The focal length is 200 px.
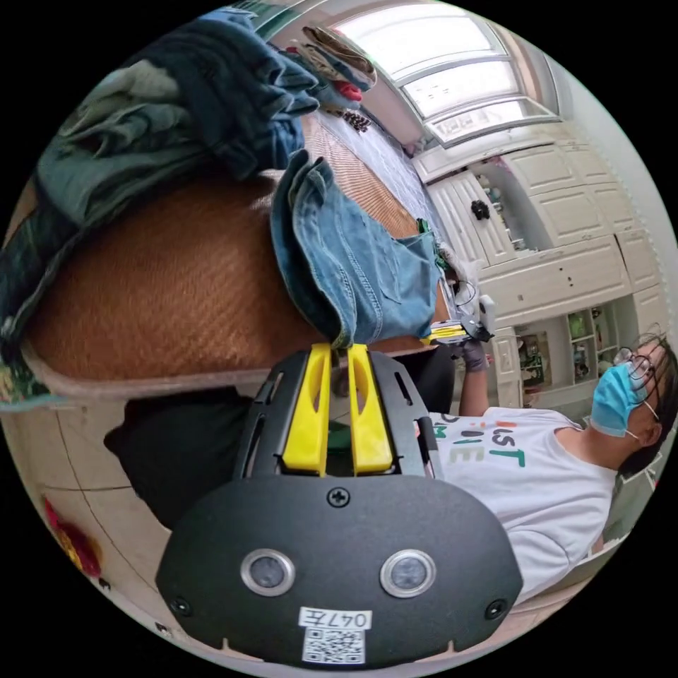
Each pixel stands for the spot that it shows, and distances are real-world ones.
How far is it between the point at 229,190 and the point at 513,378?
277.1cm

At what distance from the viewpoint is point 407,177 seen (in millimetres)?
1734

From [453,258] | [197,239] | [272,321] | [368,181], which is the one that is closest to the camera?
[197,239]

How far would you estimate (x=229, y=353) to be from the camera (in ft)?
0.719

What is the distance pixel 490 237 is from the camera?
1.889m

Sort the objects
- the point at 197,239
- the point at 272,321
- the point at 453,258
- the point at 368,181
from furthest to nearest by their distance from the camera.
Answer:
1. the point at 453,258
2. the point at 368,181
3. the point at 272,321
4. the point at 197,239

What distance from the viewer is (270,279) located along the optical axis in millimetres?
269

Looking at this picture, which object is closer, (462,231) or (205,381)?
(205,381)

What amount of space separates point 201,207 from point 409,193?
210.2 cm

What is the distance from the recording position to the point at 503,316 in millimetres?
1897

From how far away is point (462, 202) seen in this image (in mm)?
2030

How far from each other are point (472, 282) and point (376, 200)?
186.9cm

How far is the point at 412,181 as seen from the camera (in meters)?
1.898

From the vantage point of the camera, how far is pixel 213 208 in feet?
0.652

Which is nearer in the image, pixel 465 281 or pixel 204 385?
pixel 204 385

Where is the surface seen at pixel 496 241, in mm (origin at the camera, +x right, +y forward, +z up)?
(1954, 1848, 1303)

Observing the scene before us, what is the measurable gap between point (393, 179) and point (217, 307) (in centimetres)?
171.9

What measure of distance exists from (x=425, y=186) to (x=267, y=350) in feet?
11.429

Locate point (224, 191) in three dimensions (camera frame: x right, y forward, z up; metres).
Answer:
(-0.170, 0.209, 0.223)

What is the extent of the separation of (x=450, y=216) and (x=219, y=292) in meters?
3.097

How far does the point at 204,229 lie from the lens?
0.628ft

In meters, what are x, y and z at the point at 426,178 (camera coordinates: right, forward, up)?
(1.301, 2.237, 2.538)

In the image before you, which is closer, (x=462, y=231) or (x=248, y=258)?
(x=248, y=258)
